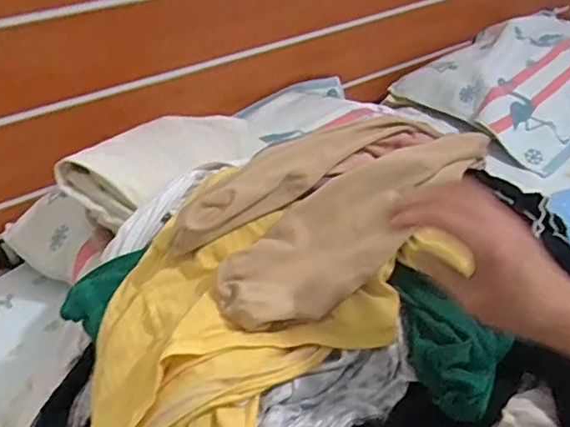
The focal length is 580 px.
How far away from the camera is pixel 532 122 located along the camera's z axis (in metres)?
1.26

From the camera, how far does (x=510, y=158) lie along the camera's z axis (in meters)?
1.22

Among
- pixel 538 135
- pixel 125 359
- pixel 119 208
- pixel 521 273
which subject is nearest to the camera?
pixel 521 273

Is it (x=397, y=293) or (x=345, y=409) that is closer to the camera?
(x=345, y=409)

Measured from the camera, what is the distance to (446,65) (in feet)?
4.52

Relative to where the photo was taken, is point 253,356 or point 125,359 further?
point 125,359

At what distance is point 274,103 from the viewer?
121.7 cm

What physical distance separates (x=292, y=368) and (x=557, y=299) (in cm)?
21.7

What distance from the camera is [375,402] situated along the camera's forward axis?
513 mm

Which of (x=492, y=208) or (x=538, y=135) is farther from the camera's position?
(x=538, y=135)

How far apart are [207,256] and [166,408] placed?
0.15 meters

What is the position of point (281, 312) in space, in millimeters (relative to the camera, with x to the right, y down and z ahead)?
(-3, 86, 500)

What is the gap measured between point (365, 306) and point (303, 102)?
72.9cm

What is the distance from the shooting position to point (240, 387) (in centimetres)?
45.9

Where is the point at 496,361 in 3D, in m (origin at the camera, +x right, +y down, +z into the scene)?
(0.191, 0.133, 0.509)

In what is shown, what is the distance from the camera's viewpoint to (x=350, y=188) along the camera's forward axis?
58.3 cm

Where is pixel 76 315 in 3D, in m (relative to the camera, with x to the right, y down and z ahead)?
(-0.215, 0.105, 0.609)

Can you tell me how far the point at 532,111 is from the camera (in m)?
1.30

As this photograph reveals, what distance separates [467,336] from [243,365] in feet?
0.67

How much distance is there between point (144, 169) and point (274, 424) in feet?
1.35

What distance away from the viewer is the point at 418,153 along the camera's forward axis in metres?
0.62

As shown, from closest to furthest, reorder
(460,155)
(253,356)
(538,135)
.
(253,356) < (460,155) < (538,135)

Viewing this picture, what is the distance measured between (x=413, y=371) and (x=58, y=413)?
38.0cm
